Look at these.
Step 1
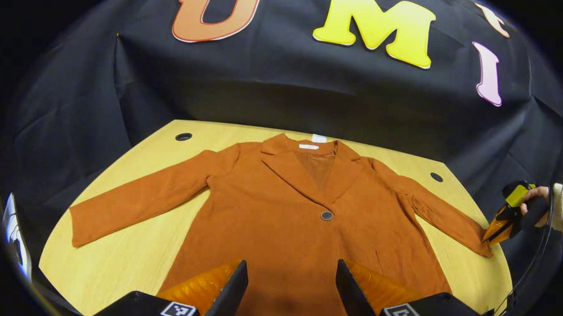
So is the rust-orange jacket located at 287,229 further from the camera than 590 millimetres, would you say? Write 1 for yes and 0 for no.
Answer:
0
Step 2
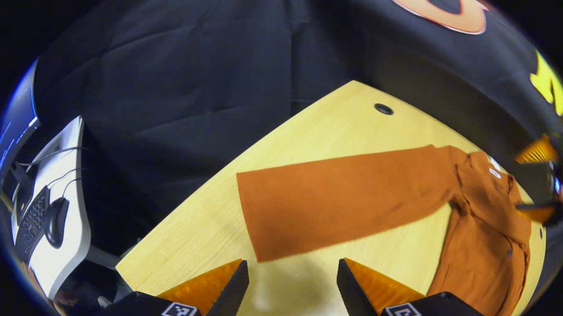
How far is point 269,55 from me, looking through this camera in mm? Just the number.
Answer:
524
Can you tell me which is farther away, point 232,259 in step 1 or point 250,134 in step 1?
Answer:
point 250,134 in step 1
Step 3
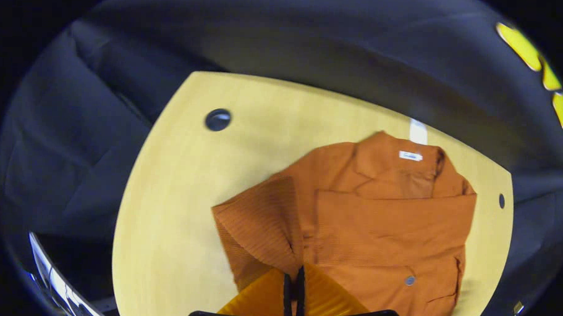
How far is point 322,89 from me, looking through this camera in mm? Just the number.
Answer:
402
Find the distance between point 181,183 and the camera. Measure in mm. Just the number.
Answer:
315
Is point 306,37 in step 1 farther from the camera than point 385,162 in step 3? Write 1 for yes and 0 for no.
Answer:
1
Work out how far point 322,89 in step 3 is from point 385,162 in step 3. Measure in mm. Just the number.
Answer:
219
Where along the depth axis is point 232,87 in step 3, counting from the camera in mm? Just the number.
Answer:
404
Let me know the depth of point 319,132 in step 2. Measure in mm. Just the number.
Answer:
341
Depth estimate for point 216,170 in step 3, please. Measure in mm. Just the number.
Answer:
328
